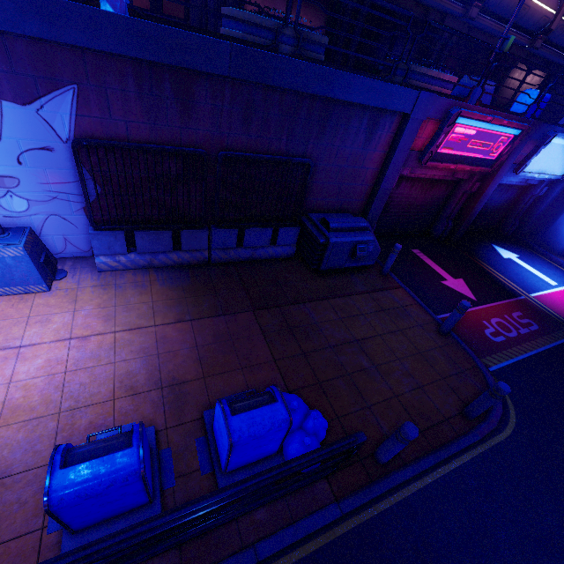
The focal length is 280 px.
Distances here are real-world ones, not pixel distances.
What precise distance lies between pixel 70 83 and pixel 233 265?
472 centimetres

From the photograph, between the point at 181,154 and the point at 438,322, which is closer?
the point at 181,154

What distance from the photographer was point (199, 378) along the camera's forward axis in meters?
5.04

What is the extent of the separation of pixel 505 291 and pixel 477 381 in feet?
18.3

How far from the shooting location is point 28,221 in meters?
5.89

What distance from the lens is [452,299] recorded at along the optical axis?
902 cm

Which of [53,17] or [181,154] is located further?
[181,154]

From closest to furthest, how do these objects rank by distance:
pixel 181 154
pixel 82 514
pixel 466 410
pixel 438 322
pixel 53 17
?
pixel 82 514
pixel 53 17
pixel 466 410
pixel 181 154
pixel 438 322

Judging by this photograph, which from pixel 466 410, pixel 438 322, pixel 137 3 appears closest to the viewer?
pixel 466 410

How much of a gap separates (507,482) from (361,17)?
14.8 m

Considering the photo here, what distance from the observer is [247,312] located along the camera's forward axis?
6.50 meters

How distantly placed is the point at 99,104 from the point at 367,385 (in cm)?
731

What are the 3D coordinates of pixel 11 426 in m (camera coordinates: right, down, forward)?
(-3.77, 2.01, 3.94)

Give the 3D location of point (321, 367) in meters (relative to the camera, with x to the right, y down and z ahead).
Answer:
(0.80, 1.74, 5.76)

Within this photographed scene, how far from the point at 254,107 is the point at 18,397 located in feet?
22.1

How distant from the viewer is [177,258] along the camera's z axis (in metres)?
7.10

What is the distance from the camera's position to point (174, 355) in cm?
528

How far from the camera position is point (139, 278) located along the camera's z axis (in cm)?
662

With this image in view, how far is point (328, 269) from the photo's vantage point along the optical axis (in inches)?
318

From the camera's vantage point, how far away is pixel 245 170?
6.48m

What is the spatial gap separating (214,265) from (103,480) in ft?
17.5

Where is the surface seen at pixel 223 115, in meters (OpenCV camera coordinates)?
(-1.25, -3.55, 5.99)
